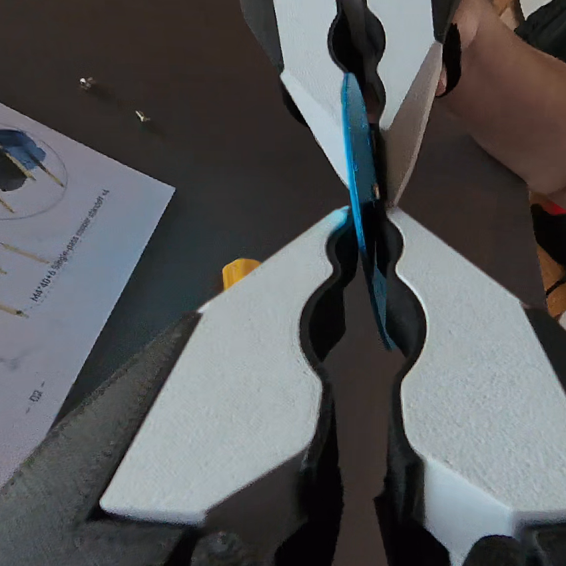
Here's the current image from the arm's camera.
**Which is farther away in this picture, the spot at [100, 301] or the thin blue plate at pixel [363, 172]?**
spot at [100, 301]

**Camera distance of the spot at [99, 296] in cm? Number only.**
20.5

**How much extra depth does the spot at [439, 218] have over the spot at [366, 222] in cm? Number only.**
20.6

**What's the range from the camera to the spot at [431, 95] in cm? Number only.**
18.7

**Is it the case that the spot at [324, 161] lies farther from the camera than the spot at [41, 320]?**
yes

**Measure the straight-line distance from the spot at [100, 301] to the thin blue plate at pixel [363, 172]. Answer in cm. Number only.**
11.5

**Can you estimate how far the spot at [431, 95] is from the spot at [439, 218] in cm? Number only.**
15.9

